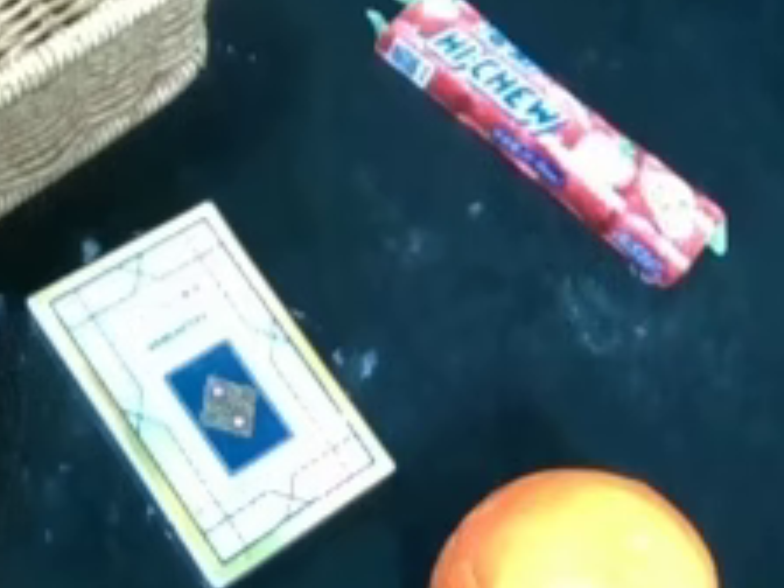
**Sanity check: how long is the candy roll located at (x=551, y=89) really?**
4.9 inches

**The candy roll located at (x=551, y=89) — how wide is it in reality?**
1.2 inches

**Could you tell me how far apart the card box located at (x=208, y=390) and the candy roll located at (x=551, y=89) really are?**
5.9 inches

